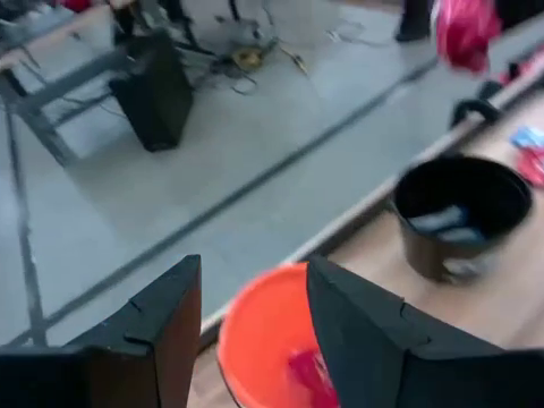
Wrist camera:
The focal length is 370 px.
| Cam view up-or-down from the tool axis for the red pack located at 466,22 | Up |
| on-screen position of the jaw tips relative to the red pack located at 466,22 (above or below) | Below |
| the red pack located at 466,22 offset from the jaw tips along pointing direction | 18.1 cm |
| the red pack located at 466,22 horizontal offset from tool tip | Right 15.6 cm |
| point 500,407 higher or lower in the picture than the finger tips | Lower |
